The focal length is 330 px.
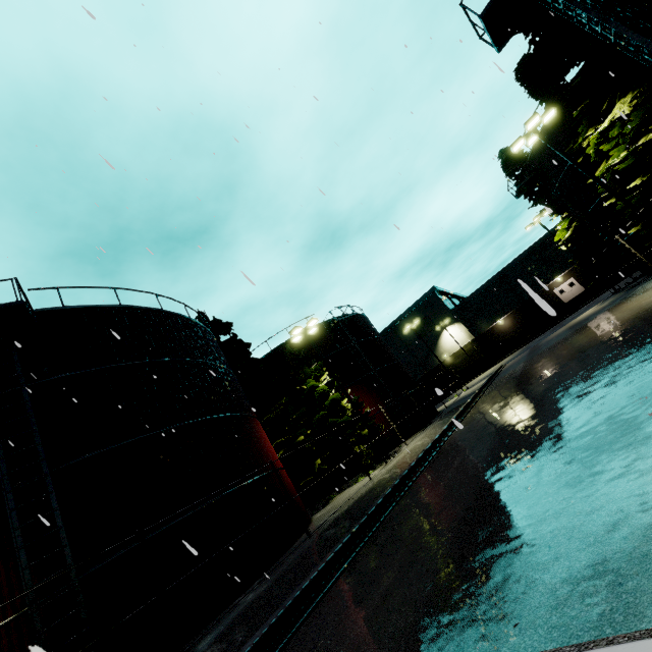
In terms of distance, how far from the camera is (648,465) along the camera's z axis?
3.50 m

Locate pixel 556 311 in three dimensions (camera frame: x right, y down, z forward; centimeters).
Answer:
(3336, -214, 4712)

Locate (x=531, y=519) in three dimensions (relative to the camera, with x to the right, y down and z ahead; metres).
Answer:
(2.51, 2.36, 3.98)

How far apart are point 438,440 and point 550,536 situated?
1124 centimetres

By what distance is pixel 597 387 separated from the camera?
7.19 metres

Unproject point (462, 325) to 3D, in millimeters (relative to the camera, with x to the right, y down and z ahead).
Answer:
(22228, -83, 53281)

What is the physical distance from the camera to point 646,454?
145 inches

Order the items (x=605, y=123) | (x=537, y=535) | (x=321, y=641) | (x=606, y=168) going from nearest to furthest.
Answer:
1. (x=537, y=535)
2. (x=321, y=641)
3. (x=605, y=123)
4. (x=606, y=168)

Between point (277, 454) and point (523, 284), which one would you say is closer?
point (523, 284)

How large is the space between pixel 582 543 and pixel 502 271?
2106 inches

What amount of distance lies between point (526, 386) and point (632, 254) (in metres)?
19.0

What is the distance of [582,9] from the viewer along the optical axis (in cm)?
1018

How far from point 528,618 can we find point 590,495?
1.73m

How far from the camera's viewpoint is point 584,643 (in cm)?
217

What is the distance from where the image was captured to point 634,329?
10.4 metres

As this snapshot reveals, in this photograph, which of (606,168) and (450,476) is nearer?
(450,476)

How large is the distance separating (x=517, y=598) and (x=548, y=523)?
1.12 metres

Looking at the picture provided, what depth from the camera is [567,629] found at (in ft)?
7.67

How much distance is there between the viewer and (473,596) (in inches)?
131

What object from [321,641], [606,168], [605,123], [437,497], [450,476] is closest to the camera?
[321,641]

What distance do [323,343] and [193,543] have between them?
19.5 m

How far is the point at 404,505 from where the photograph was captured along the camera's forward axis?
8305 millimetres

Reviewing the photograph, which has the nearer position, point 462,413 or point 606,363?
point 606,363
